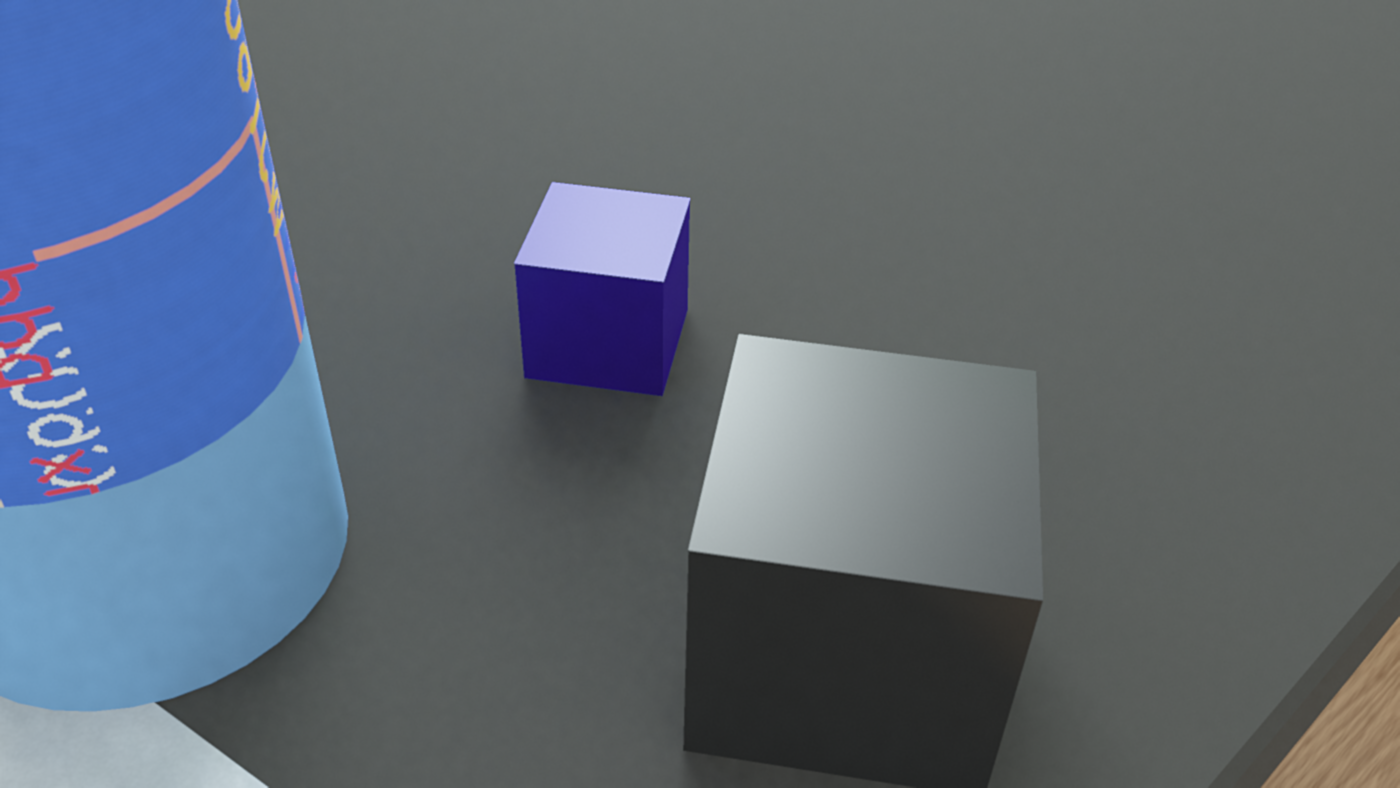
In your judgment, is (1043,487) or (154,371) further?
(1043,487)

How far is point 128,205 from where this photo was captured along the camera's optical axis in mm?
141

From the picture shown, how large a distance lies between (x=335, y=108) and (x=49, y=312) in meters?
0.174

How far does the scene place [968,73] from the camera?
1.064 feet

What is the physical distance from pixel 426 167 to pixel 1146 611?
6.79 inches

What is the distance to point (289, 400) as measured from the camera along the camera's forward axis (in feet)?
0.581

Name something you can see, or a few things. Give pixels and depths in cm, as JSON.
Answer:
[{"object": "block", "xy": [604, 288], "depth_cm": 22.0}]

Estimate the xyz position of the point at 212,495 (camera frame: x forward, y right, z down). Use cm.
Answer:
(16.9, -6.1, 1.3)

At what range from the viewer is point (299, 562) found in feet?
0.622

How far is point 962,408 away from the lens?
0.568 feet

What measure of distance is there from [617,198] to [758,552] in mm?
99

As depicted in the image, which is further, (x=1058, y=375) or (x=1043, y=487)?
(x=1058, y=375)

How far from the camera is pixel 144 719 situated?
182 millimetres

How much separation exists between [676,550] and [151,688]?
0.251 ft

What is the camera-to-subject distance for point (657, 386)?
232mm

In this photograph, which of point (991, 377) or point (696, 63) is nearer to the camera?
point (991, 377)

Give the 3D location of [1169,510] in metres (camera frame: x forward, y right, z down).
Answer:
(0.216, 0.075, 0.019)

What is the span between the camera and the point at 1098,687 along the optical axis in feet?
0.622
